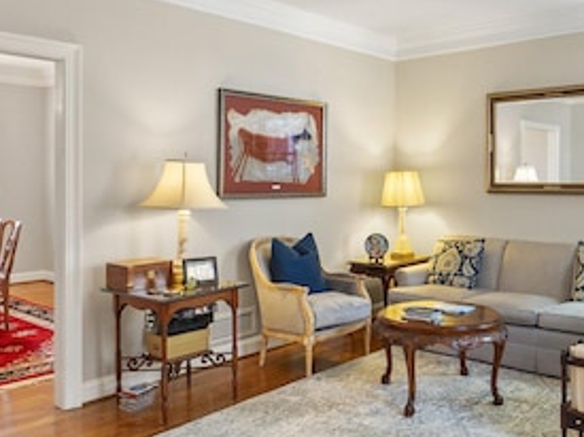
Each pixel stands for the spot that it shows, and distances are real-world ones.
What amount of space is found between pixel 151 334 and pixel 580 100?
3.58 m

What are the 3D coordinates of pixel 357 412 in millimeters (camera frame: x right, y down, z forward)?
(390, 1085, 3686)

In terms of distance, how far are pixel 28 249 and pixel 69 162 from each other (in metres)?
5.03

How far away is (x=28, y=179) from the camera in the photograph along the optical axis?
8646mm

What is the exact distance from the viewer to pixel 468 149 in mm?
5554

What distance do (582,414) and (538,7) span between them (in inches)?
127

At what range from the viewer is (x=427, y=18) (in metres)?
5.20

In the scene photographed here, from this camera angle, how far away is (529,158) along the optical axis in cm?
515

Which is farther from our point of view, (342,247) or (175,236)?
(342,247)

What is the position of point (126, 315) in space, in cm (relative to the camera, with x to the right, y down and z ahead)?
(-102, 60, 439)

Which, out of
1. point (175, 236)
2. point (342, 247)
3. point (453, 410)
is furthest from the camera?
point (342, 247)

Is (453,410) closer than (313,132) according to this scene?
Yes

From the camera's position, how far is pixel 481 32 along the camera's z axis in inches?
210

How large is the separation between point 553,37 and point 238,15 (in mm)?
2513

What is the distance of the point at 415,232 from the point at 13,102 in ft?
17.7

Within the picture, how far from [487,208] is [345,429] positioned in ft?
8.92

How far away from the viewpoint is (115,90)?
13.8 feet

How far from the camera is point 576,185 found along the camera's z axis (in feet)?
15.9

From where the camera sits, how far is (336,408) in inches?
148

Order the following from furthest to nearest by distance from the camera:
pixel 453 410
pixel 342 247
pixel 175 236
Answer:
1. pixel 342 247
2. pixel 175 236
3. pixel 453 410

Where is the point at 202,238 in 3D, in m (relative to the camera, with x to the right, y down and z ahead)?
(-0.60, 0.13, 4.75)

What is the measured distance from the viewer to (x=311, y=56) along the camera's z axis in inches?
211

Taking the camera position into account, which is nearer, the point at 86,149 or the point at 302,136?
the point at 86,149
